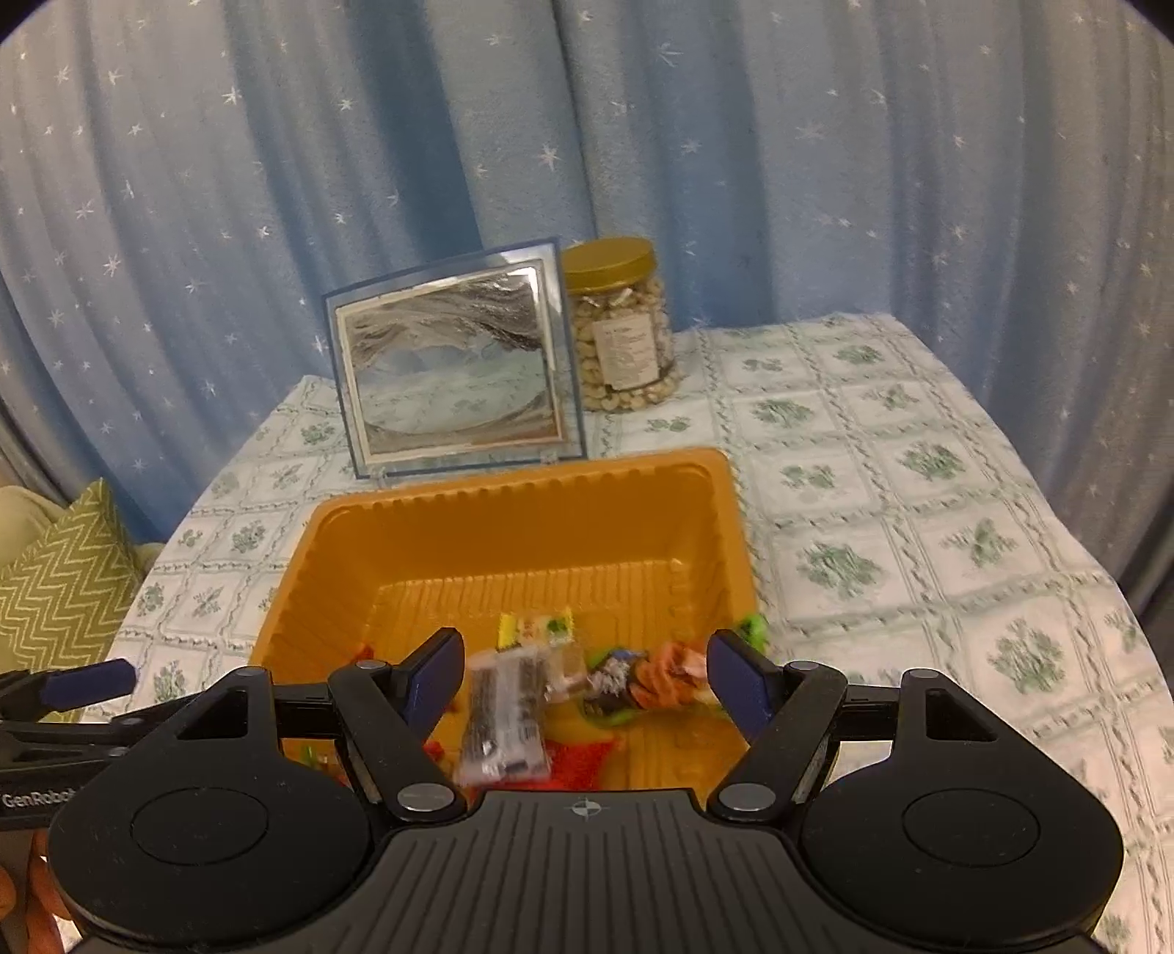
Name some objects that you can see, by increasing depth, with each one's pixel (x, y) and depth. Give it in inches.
clear plastic packet: [502, 740], 9.2 in
orange plastic bin: [644, 552], 13.3 in
framed mirror: [464, 361], 16.5 in
plastic jar with yellow lid: [621, 327], 17.2 in

